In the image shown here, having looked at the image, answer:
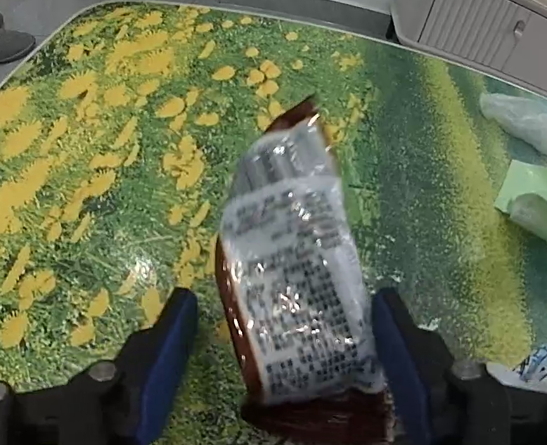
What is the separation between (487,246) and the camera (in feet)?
0.548

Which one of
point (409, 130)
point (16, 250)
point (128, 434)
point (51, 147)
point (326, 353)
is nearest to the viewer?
point (128, 434)

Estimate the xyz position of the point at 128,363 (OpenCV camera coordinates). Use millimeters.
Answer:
(-34, 33, 82)

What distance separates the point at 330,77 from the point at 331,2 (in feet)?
3.889

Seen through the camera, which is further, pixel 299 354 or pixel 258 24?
pixel 258 24

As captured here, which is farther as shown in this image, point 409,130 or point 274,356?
point 409,130

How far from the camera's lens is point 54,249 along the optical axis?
0.461 feet

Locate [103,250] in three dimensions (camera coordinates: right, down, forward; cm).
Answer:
(-6.7, 1.2, 14.4)

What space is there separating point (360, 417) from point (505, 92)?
0.269 m

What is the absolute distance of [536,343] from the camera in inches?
5.46

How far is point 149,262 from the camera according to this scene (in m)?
0.144

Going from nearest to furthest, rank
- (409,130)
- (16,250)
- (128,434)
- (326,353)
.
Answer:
(128,434) → (326,353) → (16,250) → (409,130)

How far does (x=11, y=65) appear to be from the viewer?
93.6 centimetres

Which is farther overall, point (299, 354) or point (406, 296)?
point (406, 296)

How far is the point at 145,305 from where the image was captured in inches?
5.27

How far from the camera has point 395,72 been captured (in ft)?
0.797

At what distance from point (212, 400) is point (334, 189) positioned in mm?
78

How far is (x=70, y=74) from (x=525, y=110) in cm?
29.0

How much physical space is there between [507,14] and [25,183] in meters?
1.149

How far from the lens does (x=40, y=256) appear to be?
0.451 feet

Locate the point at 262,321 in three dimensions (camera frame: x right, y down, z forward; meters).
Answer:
(-0.003, 0.027, 0.105)

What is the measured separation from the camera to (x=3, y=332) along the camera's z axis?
117 mm

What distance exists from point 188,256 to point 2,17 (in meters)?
1.549
